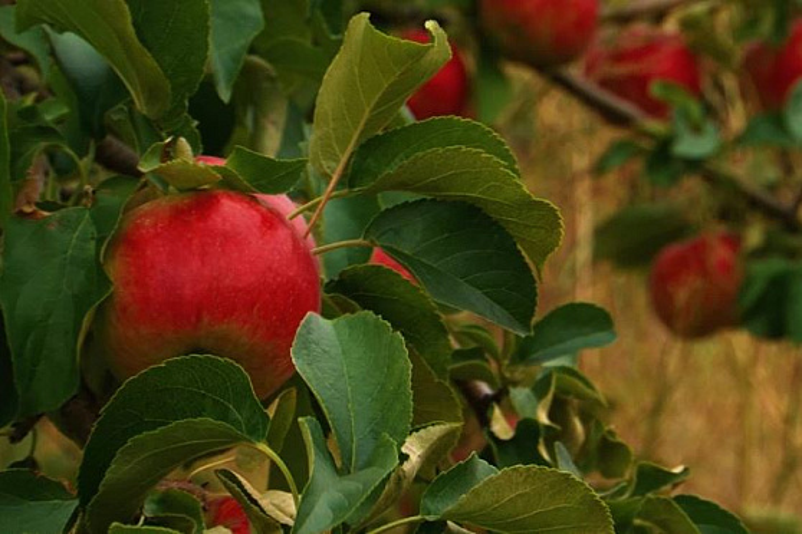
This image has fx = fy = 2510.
The direct distance between the ripe red apple near (207,284) and the leaf stem near (282,470) works out to 8 cm.
A grasp on the ripe red apple near (207,284) requires a jaw opening of about 7 cm.
The camera is separated from the ripe red apple near (207,284) by 89 cm.
